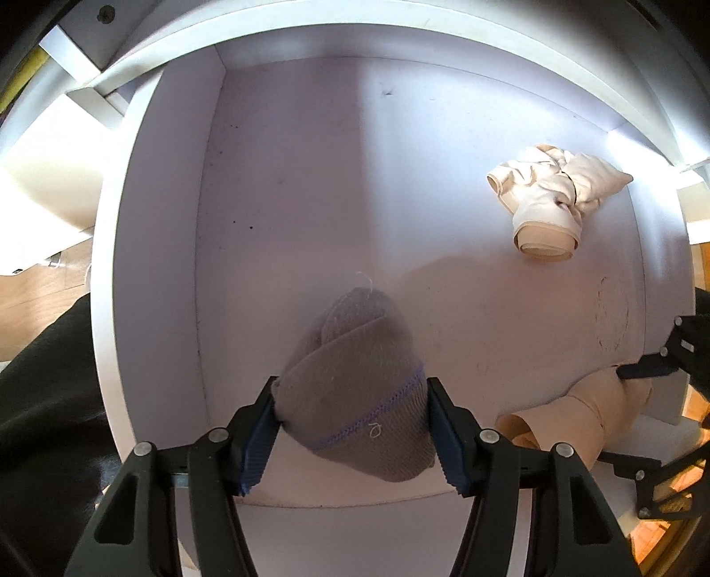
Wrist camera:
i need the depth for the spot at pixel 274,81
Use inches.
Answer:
6.2 inches
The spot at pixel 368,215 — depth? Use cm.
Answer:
16.3 centimetres
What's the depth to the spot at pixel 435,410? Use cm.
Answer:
9.5 centimetres
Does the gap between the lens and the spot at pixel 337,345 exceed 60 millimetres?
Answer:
Yes
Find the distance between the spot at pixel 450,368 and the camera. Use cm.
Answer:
16.6 centimetres
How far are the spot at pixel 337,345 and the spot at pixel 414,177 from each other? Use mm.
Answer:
128 millimetres
